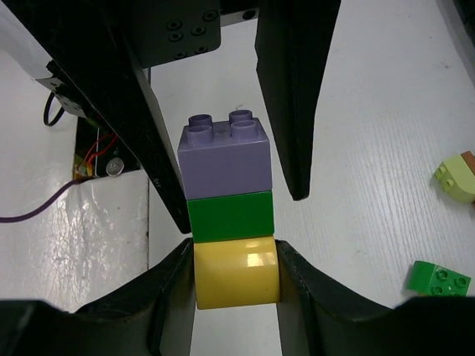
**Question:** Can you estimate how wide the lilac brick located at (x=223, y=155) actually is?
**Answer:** Roughly 1.2 inches.

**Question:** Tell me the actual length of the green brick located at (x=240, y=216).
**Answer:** Looks like 1.2 inches.

